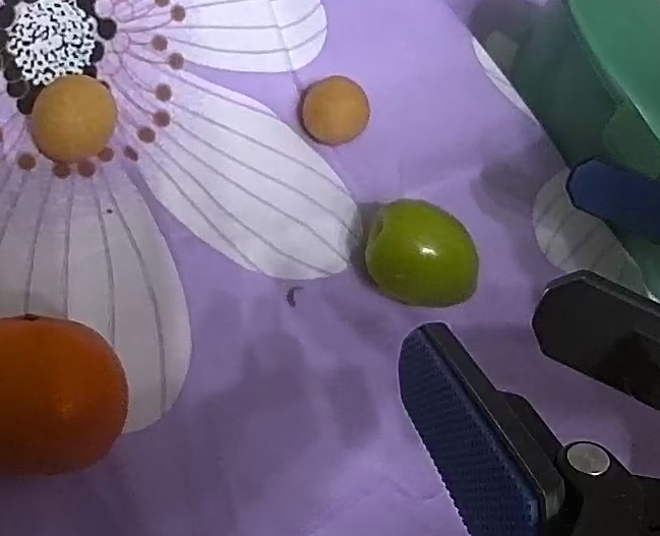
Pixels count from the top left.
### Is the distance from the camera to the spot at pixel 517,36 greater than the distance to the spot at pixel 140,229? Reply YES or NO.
YES

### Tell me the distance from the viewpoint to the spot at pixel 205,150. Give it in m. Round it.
Seen from the camera, the spot at pixel 205,150 lies at a depth of 0.21 metres.

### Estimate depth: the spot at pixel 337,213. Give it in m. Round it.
From the viewpoint of this photo, the spot at pixel 337,213 is 0.23 metres away.

